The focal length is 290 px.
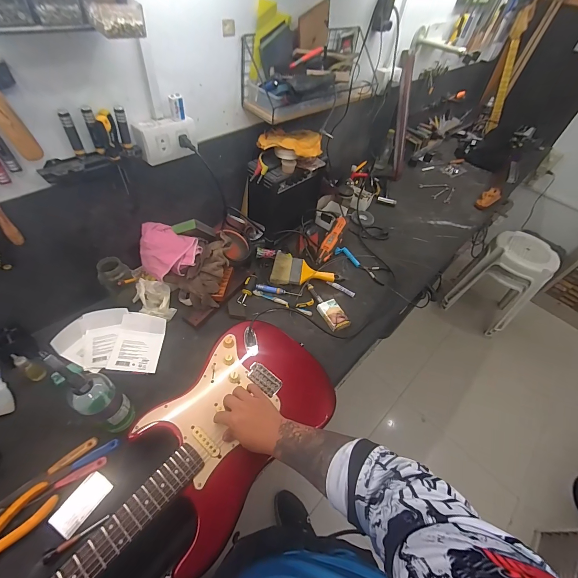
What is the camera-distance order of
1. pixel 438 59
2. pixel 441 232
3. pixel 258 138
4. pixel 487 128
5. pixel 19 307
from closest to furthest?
1. pixel 19 307
2. pixel 258 138
3. pixel 441 232
4. pixel 438 59
5. pixel 487 128

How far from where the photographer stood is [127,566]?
1.557ft

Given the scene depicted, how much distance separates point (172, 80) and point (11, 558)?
0.891m

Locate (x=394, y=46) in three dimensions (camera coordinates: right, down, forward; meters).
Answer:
(0.369, -0.849, 1.020)

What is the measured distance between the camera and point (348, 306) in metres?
0.873

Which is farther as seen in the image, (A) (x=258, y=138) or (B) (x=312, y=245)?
(B) (x=312, y=245)

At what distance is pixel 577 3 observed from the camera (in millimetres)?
1462

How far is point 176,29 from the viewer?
21.77 inches

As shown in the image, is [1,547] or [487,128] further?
[487,128]

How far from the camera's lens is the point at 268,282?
2.878 ft

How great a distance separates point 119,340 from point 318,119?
2.624 feet

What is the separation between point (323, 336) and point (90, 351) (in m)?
0.561

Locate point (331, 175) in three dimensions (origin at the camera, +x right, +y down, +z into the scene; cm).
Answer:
(18.2, -48.5, 124.2)

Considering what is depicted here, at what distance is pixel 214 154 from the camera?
0.779m

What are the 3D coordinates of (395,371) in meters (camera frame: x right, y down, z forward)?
(0.552, 0.427, 1.510)

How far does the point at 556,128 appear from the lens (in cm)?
171.6

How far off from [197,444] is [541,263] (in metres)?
1.759

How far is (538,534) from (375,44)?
6.085ft

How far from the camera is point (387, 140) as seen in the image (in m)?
1.367

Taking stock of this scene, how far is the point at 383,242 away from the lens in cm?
107.1

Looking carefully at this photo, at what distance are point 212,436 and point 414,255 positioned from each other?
2.790ft

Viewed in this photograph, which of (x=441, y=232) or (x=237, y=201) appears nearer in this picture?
(x=237, y=201)

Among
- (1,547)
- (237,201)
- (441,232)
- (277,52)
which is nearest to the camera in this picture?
(1,547)
